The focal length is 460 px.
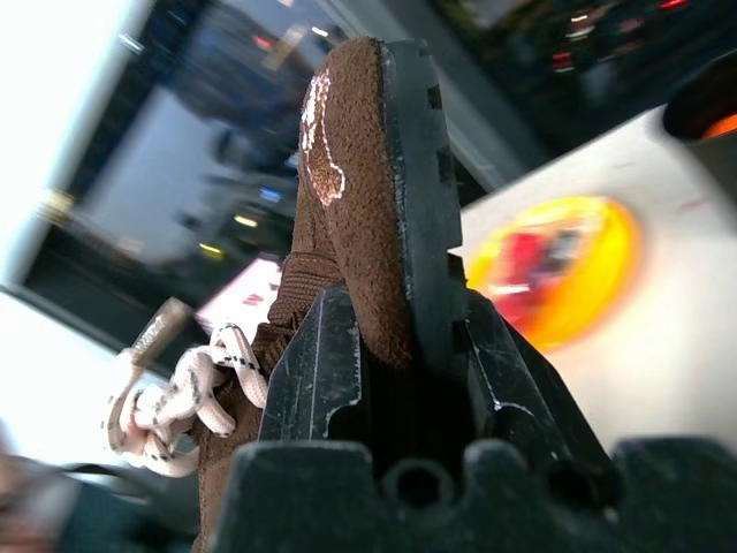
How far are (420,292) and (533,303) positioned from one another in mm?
417

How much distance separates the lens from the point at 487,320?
7.4 centimetres

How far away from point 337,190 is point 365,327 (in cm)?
2.3

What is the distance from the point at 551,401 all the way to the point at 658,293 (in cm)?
39.0

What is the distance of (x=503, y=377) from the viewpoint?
0.062m

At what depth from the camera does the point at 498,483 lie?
0.178 ft

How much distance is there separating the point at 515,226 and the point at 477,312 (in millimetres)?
518

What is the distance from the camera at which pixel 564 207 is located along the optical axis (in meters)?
0.509

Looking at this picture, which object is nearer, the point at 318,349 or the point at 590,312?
the point at 318,349

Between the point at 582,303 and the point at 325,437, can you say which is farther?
the point at 582,303

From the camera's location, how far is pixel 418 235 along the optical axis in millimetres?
69

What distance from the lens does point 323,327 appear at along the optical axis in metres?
0.072

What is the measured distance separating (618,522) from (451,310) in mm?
33

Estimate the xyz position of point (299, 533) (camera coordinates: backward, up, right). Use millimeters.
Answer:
(-48, -27, -7)

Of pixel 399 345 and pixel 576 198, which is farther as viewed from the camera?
pixel 576 198

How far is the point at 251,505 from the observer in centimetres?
5.0

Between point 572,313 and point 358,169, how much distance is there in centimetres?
39.6

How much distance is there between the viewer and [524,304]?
459 millimetres

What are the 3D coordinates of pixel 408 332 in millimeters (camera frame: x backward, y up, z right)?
(-68, -8, 7)

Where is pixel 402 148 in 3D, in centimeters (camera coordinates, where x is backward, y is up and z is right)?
(-7.1, 2.0, 0.6)

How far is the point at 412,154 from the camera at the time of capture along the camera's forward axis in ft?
0.234
